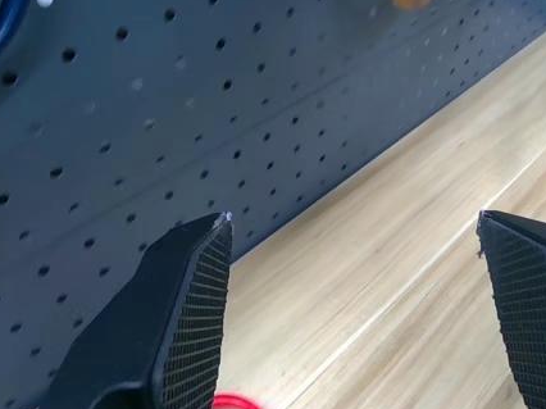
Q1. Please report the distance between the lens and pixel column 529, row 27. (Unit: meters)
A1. Approx. 0.483 metres.

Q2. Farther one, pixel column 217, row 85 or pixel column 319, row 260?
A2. Pixel column 319, row 260.

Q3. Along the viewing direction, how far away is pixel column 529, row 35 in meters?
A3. Approx. 0.492 metres.

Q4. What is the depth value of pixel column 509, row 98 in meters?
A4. Approx. 0.444 metres.

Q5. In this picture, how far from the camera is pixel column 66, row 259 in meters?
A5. Approx. 0.262 metres.

